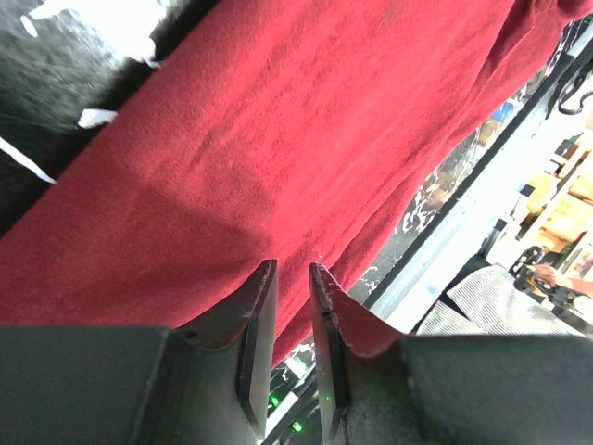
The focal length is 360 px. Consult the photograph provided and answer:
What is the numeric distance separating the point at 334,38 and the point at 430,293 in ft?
2.206

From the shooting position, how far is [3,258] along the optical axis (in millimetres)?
78

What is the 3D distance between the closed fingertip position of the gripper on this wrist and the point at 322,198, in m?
0.038

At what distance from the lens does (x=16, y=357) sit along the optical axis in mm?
32

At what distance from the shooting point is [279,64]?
10.2 cm

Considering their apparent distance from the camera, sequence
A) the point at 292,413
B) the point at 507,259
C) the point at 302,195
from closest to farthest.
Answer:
the point at 302,195
the point at 292,413
the point at 507,259

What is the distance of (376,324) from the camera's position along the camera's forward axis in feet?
0.277

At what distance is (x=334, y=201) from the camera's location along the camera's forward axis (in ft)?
0.576

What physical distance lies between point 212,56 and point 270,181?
52 mm

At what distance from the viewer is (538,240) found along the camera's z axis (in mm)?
3259

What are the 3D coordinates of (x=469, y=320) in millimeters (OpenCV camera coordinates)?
(448, 247, 937)

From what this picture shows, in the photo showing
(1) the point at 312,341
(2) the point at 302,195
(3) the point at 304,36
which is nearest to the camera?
(3) the point at 304,36

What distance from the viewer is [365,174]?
0.183 meters

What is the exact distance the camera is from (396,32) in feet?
0.440

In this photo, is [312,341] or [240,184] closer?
[240,184]

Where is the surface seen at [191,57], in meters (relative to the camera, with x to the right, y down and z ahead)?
(-0.024, -0.038, 0.082)

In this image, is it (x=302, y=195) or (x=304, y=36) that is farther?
(x=302, y=195)

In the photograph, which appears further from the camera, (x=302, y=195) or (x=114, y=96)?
(x=302, y=195)

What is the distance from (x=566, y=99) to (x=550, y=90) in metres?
0.049

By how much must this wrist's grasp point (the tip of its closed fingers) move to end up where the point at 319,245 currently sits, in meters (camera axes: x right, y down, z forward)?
(0.013, -0.009, 0.037)

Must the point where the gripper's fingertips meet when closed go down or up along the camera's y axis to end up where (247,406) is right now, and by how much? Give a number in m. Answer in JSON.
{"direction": "down", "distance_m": 0.019}

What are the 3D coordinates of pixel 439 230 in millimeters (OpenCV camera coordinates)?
(170, 5, 432)

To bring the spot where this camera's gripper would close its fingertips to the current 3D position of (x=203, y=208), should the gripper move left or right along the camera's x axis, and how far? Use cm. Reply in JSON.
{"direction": "left", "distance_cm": 2.7}

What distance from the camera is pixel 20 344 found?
0.109 feet

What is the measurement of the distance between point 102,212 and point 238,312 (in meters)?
0.041

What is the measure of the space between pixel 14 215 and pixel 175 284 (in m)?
0.052

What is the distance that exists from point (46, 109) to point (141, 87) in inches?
0.77
